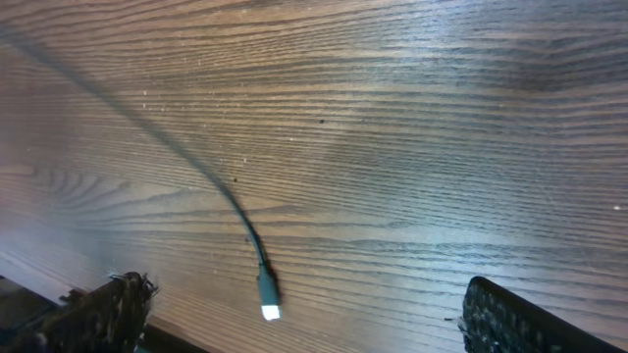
Q1. Camera distance of pixel (558,328) (centimeters)? Return JSON.
A1. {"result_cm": 6.3}

Q2. Camera distance of pixel (600,279) (centimeters)? Return JSON.
A2. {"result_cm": 14.7}

Q3. Camera distance of pixel (552,322) (centimeters)? Return JSON.
A3. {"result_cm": 6.6}

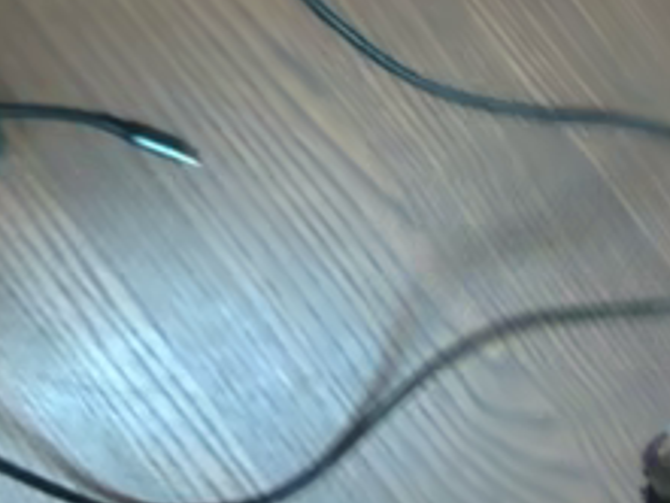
Q4. Camera distance of pixel (247,346) (centimeters)? Return JSON.
A4. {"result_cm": 43.5}

Q5. Camera distance of pixel (198,456) (centimeters)? Return JSON.
A5. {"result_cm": 43.0}

Q6. Camera distance of pixel (7,377) (centimeters)? Return JSON.
A6. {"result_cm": 40.0}

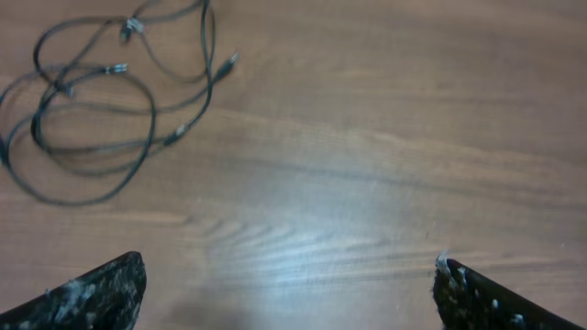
Q7. Camera distance of pixel (451,296) (centimeters)? Return JSON.
A7. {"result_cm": 8.6}

Q8. Camera distance of pixel (257,95) (centimeters)? Return JSON.
A8. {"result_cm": 45.7}

Q9. Camera distance of pixel (188,78) (centimeters)? Return JSON.
A9. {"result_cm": 45.2}

